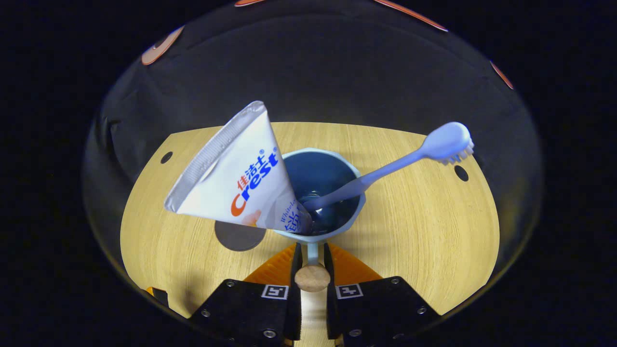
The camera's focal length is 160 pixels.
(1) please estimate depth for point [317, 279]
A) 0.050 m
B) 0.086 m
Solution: B
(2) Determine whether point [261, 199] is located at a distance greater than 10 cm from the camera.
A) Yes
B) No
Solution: B
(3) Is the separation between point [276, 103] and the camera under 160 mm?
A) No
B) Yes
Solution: A
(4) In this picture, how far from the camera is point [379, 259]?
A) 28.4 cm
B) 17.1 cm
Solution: B
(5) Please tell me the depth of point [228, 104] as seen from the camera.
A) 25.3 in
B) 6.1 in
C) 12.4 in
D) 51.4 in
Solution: C
